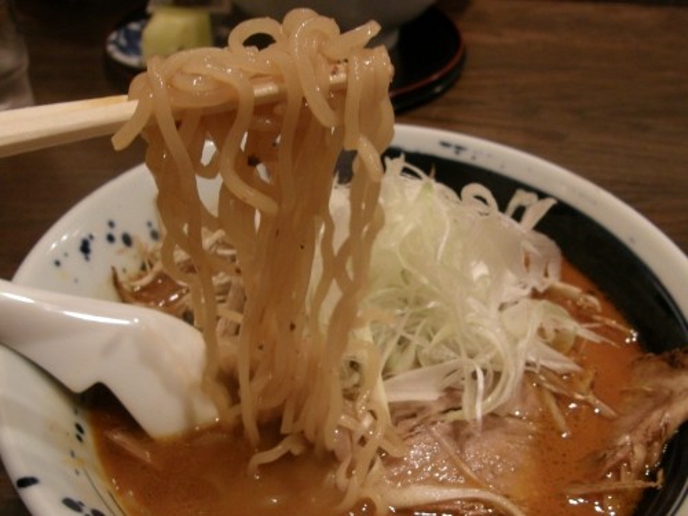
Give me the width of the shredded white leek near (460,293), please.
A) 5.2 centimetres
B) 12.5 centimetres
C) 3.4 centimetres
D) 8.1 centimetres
D
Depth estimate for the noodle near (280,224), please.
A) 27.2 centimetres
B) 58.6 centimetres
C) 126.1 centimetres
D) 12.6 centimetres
A
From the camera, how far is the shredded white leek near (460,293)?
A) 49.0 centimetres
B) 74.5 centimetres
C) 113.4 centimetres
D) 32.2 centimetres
D
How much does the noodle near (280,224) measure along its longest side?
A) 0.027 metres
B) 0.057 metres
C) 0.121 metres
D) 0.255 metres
C
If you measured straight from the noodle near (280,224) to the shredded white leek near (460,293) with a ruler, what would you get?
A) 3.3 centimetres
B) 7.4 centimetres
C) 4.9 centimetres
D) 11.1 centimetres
B
